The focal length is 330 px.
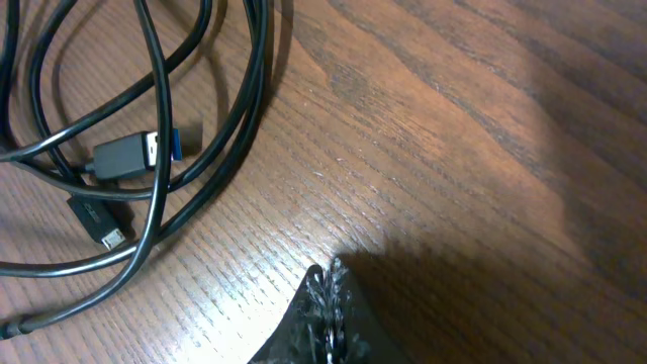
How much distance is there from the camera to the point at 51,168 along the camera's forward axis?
135 millimetres

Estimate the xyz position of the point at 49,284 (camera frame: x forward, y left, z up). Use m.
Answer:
(0.130, 0.109, -0.042)

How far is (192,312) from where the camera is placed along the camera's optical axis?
0.11m

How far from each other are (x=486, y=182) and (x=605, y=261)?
0.03 m

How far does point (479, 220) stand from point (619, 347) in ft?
0.14

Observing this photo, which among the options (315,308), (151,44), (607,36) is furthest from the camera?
(151,44)

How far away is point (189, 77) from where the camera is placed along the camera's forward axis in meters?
0.13

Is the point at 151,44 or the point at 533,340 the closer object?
the point at 533,340

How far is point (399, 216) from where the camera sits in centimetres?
9.8

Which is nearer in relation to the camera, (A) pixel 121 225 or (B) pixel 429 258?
(B) pixel 429 258

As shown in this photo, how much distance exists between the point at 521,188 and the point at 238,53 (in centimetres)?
10.7

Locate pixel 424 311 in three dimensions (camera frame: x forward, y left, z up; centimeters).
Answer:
(9.1, -2.9, -3.7)

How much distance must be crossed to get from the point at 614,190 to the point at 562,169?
0.041ft

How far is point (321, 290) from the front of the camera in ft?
0.26

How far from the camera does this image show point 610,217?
0.273 feet

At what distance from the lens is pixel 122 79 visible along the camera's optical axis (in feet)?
0.46

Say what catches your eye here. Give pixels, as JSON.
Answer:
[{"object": "coil", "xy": [152, 122]}]

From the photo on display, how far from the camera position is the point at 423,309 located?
0.09 meters
